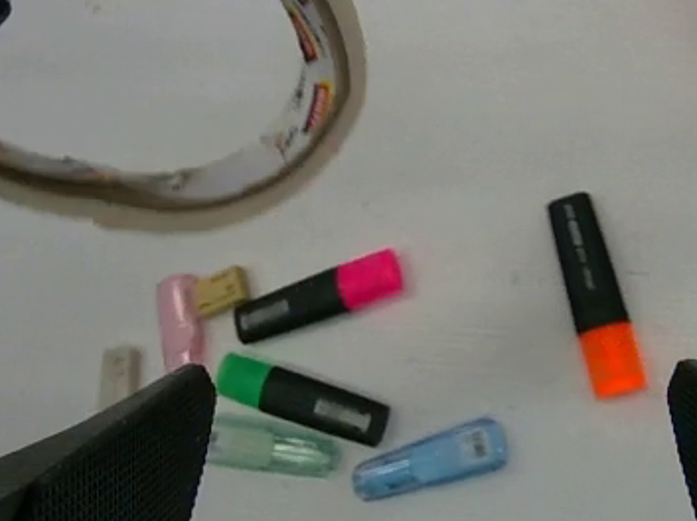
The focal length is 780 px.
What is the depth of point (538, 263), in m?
0.414
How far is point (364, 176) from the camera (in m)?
0.459
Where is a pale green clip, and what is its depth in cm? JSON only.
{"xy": [271, 446], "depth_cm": 42.8}
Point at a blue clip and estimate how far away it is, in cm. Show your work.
Pixel: (429, 460)
Opposite edges: (353, 489), (507, 438)
Apparent size = √((507 − 353)² + (489 − 438)²) = 162 px
True size ≈ 8.7 cm
Distance from the camera = focal length × true size / apparent size = 780 × 8.7 / 162 = 41.9 cm
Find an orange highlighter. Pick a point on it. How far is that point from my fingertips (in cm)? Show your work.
Where the fingertips would meet: at (440, 368), depth ≈ 14.9 cm
Orange highlighter: at (595, 295), depth ≈ 38.6 cm
Ahead = object depth − fingertip depth = 38.6 − 14.9 = 23.7 cm
Right of the fingertips ≈ 7.4 cm
Down from the fingertips ≈ -0.8 cm
Distance = √(ahead² + right² + down²) = √(23.7² + 7.4² + (-0.8)²) = 24.8 cm
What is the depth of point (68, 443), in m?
0.107
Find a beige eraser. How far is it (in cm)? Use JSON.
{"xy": [220, 293], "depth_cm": 46.1}
